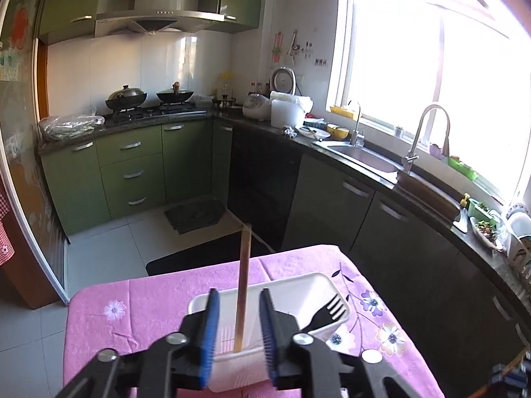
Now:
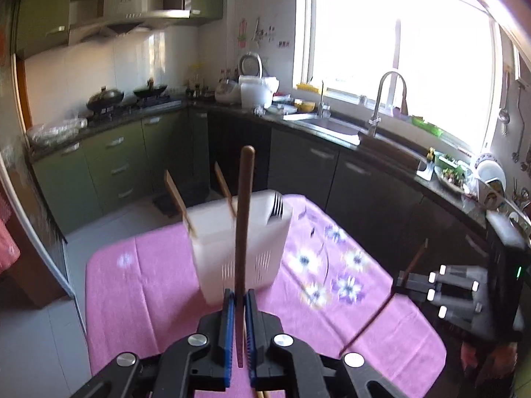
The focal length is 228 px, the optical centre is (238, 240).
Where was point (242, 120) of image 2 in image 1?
[270, 139]
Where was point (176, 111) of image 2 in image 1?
[200, 121]
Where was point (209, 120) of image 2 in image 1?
[234, 135]
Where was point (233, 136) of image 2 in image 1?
[258, 156]
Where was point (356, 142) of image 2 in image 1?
[392, 180]
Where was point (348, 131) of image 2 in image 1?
[382, 165]
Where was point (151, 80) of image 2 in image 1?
[177, 84]
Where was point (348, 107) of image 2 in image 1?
[383, 137]
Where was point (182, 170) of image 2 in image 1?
[199, 184]
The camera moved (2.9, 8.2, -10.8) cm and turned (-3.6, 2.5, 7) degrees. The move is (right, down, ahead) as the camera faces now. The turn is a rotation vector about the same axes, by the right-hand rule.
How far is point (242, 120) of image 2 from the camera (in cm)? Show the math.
In image 1: (270, 139)
Lens distortion: too large to triangulate
Depth by eye: about 119.7 cm
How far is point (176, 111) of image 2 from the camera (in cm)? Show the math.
In image 1: (200, 121)
Lens distortion: too large to triangulate
Depth by eye: about 152.2 cm
